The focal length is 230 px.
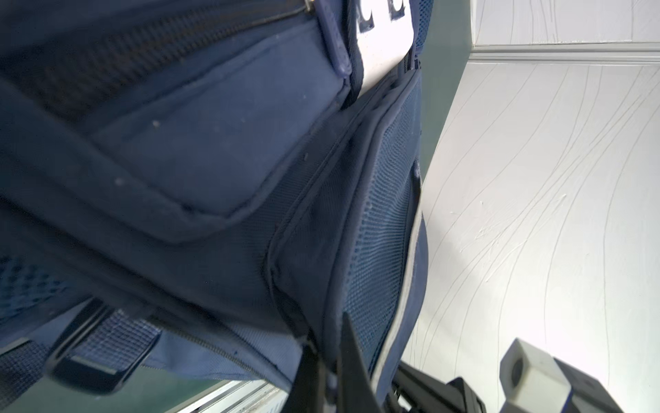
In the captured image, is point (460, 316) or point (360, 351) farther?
point (460, 316)

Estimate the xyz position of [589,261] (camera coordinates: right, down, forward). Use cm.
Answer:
(58.9, 13.0, 51.7)

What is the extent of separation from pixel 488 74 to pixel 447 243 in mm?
479

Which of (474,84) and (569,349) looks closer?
(569,349)

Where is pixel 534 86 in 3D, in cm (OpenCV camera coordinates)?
(55.4, -28.4, 61.7)

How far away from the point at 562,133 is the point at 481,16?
34.3 centimetres

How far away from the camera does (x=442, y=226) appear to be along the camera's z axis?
69.9 centimetres

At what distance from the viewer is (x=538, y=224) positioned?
1.884 feet

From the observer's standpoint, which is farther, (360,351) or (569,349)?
(569,349)

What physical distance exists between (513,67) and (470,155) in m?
0.25

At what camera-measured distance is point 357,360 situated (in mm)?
70

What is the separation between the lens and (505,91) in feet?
2.14

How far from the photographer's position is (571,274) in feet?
1.74

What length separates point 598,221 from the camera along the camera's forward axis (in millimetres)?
518

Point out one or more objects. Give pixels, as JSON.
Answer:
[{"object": "mesh side pocket", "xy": [382, 232]}]

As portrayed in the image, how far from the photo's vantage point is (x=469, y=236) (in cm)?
65.6

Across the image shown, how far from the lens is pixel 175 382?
213 millimetres

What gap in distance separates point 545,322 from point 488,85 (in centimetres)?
60.0
